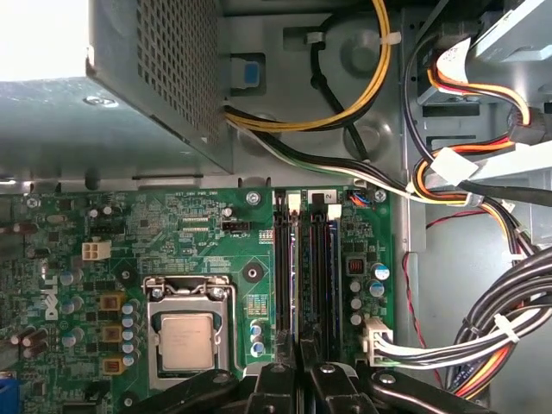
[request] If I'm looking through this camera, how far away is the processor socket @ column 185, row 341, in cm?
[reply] 19.3 centimetres
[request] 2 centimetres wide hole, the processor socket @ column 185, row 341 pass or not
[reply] No
